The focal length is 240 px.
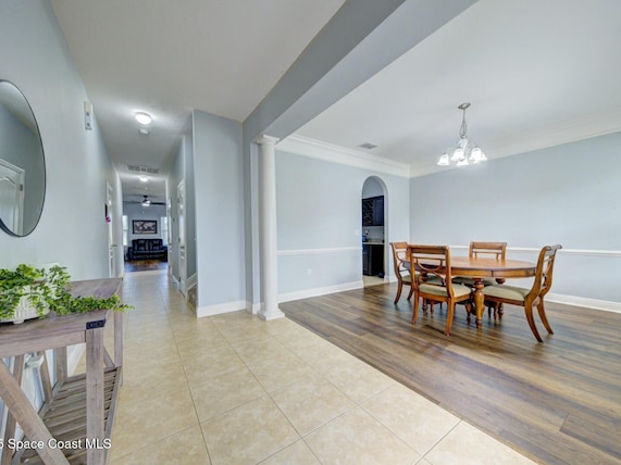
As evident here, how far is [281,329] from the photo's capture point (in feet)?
8.94

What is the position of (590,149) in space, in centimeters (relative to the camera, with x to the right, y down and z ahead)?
(392, -117, 337)

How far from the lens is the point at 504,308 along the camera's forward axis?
343 cm

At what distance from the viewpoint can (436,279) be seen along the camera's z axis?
3.32m

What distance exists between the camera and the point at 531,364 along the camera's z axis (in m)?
1.97

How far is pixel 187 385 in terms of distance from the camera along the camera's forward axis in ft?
5.78

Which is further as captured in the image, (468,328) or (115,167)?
(115,167)

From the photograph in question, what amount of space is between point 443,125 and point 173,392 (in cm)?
424

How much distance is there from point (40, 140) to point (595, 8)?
3.69 m

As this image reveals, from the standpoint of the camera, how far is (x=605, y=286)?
328 cm

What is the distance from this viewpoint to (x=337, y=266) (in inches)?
177

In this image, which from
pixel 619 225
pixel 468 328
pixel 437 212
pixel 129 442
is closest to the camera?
pixel 129 442

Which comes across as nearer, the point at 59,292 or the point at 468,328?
the point at 59,292

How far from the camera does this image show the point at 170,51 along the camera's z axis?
6.84 ft

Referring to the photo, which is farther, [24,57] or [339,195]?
[339,195]

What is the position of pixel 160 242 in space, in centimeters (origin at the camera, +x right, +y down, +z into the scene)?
(-707, 48, 1142)

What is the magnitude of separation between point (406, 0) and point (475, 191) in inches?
170

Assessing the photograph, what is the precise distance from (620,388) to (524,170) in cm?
340

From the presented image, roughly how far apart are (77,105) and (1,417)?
2.49 meters

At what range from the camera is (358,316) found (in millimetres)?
3114

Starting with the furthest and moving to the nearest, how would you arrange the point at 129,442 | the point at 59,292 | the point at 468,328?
the point at 468,328 > the point at 129,442 > the point at 59,292

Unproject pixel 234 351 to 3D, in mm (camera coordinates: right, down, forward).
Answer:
(-705, 1105, 2247)

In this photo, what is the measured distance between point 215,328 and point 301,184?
2487 mm
